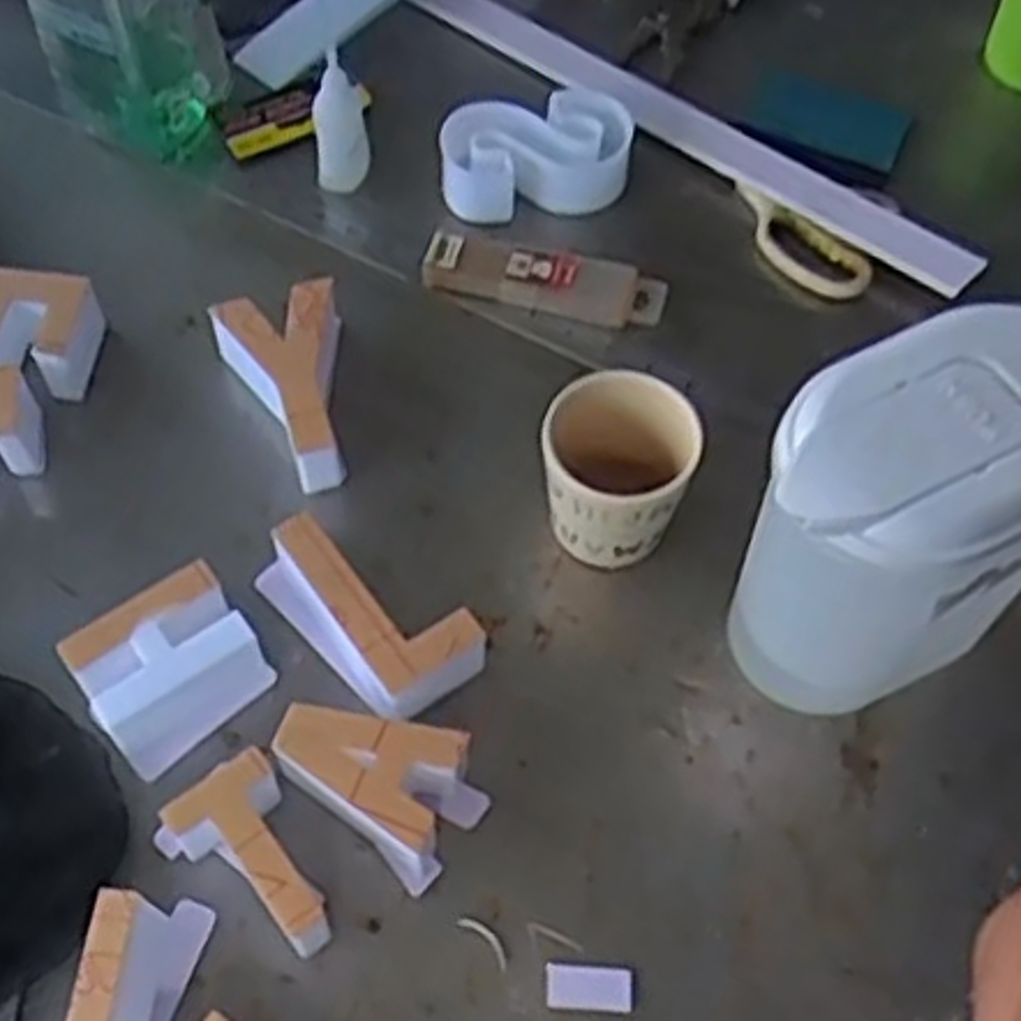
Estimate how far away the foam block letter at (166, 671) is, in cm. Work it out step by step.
Edges: (94, 722), (244, 617)
True size: about 9.0 cm
Size in the image = sqrt((244 - 94)^2 + (722 - 617)^2) = 183 px
Focal length: about 1330 px
Depth = focal length * true size / size in the image = 1330 * 9.0 / 183 = 65.4 cm
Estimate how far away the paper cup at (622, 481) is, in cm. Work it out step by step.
Edges: (621, 369), (621, 569)
True size: about 10.0 cm
Size in the image = 569 - 369 = 200 px
Depth = focal length * true size / size in the image = 1330 * 10.0 / 200 = 66.5 cm
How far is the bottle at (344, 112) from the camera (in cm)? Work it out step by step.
Edges: (334, 48), (346, 194)
True size: about 8.8 cm
Size in the image = sqrt((346 - 334)^2 + (194 - 48)^2) = 146 px
Depth = focal length * true size / size in the image = 1330 * 8.8 / 146 = 80.2 cm
